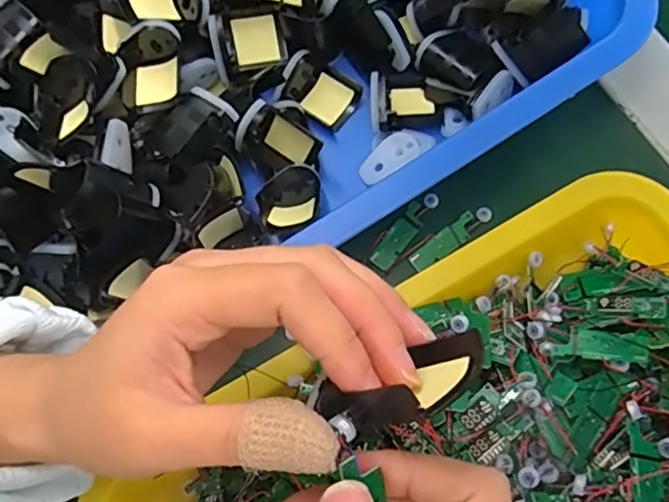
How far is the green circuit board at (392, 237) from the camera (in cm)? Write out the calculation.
Endpoints: (420, 204), (371, 267)
Actual size ≈ 4.5 cm
Size in the image = √((420 − 371)² + (267 − 204)²) = 80 px
Focal length ≈ 570 px
Depth = focal length × actual size / size in the image = 570 × 4.5 / 80 = 32.1 cm
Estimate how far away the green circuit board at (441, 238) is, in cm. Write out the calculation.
Endpoints: (411, 266), (475, 220)
Actual size ≈ 4.4 cm
Size in the image = √((475 − 411)² + (266 − 220)²) = 79 px
Depth = focal length × actual size / size in the image = 570 × 4.4 / 79 = 31.7 cm
